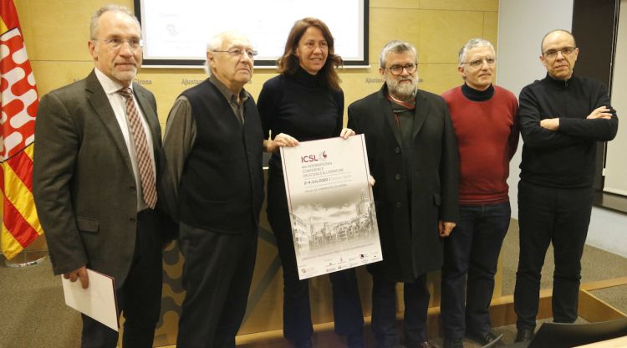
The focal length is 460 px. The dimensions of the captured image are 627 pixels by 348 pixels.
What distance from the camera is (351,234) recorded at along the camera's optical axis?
205 centimetres

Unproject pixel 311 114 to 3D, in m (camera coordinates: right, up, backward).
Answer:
(-0.01, 0.27, -2.05)

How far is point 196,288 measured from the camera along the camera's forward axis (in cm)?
178

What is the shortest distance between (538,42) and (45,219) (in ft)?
15.8

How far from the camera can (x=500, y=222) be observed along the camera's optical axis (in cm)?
233

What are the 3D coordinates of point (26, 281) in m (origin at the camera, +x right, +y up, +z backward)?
(-2.29, -0.86, -3.68)

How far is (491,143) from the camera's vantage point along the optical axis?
7.46 feet

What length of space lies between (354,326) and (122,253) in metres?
1.18

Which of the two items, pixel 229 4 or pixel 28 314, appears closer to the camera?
pixel 28 314

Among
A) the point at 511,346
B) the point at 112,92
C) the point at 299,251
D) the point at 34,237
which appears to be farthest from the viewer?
the point at 34,237

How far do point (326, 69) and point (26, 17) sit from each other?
3509 mm

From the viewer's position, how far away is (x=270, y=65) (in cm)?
478

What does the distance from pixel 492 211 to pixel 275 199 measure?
3.59 feet

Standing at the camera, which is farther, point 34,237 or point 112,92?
point 34,237

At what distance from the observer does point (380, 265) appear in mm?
2229

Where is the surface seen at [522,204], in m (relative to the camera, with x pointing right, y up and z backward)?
(1.11, -0.16, -2.45)

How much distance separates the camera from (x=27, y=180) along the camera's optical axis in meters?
3.90

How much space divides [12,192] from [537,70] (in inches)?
200

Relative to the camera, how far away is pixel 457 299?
7.82 feet

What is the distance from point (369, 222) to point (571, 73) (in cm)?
133

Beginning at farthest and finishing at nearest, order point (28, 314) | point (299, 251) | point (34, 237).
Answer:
point (34, 237) > point (28, 314) > point (299, 251)

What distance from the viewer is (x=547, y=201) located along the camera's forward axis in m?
2.33

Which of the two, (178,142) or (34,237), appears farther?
(34,237)
